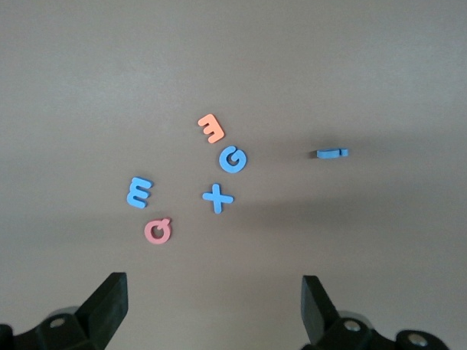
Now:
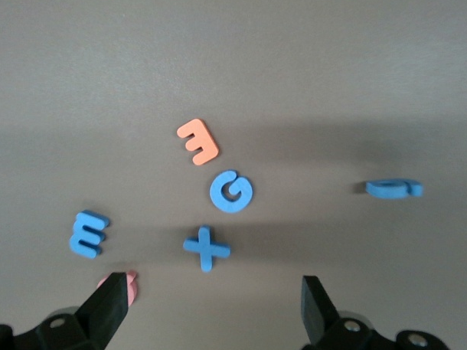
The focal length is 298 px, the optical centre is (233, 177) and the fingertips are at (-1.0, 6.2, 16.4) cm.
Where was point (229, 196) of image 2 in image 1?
[232, 162]
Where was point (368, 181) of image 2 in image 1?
[318, 149]
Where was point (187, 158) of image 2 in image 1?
[204, 139]
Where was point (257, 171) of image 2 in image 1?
[249, 145]
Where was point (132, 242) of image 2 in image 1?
[168, 196]
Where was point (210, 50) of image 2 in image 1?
[217, 72]
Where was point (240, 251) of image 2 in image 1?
[239, 198]
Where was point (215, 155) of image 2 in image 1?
[222, 137]
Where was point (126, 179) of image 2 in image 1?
[164, 154]
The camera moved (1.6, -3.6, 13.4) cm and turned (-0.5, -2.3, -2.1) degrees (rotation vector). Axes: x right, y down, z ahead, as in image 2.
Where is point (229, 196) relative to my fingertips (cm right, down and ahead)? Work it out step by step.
Same point in image 1: (232, 162)
Lens distortion: small
Without the rotation = (232, 162) rotated by (0.5, 2.3, 2.1) degrees = (245, 160)
Parallax in y = 160 - 196 = -36 px
Pixels from centre = 160 - 177 = -17 px
Depth = (focal length * move down - pixels from centre * move ahead) / parallax = (298 * (-3.6) - (-17) * 13.4) / (-36) = (-1072.8 - (-227.8)) / (-36) = -845 / (-36) = 23.5 cm
Right of the camera = (x - centre x) * depth / focal length = (229 - 233) * 23.5 / 298 = -0.3 cm
Down from the camera = (y - centre y) * depth / focal length = (196 - 177) * 23.5 / 298 = 1.5 cm
From the fingertips = (right, down, depth) - fingertips = (-0.3, 1.5, 23.5) - (-1.0, 6.2, 16.4) = (0.7, -4.7, 7.1) cm
Between the fingers? no
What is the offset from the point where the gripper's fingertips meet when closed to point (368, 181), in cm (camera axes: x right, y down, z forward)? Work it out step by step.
Same point in image 1: (318, 149)
Lens distortion: small
Without the rotation = (318, 149) rotated by (0.5, 2.3, 2.1) degrees = (332, 149)
Parallax in x = 332 - 368 = -36 px
Pixels from centre = 332 - 233 = 99 px
Depth = (focal length * move right - pixels from centre * move ahead) / parallax = (298 * 1.6 - 99 * 13.4) / (-36) = (476.8 - 1326.6) / (-36) = -849.8 / (-36) = 23.6 cm
Right of the camera = (x - centre x) * depth / focal length = (368 - 233) * 23.6 / 298 = 10.7 cm
Down from the camera = (y - centre y) * depth / focal length = (181 - 177) * 23.6 / 298 = 0.3 cm
From the fingertips = (right, down, depth) - fingertips = (10.7, 0.3, 23.6) - (-1.0, 6.2, 16.4) = (11.7, -5.9, 7.2) cm
Between the fingers? no
